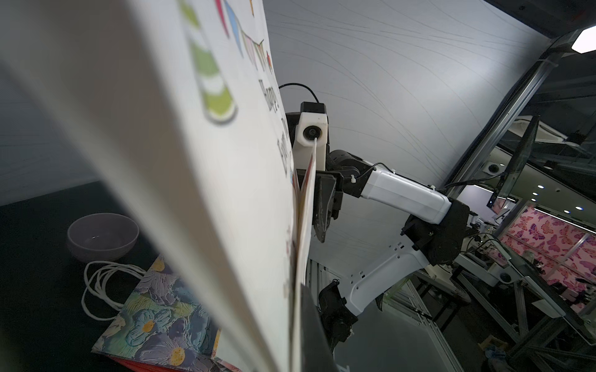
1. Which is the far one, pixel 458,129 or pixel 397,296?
It would be pixel 397,296.
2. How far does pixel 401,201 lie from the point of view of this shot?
It's roughly 38.9 cm from the lens.
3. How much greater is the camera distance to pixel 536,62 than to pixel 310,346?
By about 53.1 cm.
